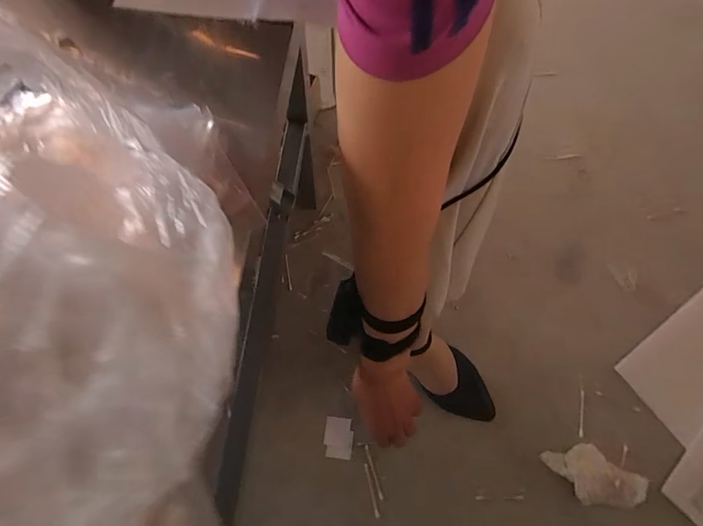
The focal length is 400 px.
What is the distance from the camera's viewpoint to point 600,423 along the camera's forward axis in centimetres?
63.6

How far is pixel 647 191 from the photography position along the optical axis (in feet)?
2.627

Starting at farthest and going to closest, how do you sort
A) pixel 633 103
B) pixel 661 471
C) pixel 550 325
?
pixel 633 103 > pixel 550 325 > pixel 661 471

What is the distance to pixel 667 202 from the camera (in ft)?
2.569

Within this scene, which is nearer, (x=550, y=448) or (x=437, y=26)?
(x=437, y=26)

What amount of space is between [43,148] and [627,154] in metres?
0.964

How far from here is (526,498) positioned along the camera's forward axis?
58.1 cm

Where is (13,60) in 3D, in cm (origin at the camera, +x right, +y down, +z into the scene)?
(-17.4, -10.4, 20.7)

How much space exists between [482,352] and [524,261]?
213 millimetres

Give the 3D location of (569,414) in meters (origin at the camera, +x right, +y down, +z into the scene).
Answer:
(0.352, 0.246, 0.633)

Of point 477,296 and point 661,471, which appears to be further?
point 477,296

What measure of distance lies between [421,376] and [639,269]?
0.462 meters

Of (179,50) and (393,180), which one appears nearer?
(393,180)

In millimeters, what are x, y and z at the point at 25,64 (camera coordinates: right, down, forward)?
(-170, -103, 209)

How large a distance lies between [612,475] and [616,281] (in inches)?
12.92

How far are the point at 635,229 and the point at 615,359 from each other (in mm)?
265

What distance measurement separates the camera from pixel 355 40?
0.205m

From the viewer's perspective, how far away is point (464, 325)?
2.415ft

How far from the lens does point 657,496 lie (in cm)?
56.9

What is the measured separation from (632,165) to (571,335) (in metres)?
0.390

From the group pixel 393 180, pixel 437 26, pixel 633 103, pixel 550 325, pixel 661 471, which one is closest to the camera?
pixel 437 26

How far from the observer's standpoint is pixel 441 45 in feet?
0.642

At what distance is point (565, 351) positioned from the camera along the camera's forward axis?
69.0 cm
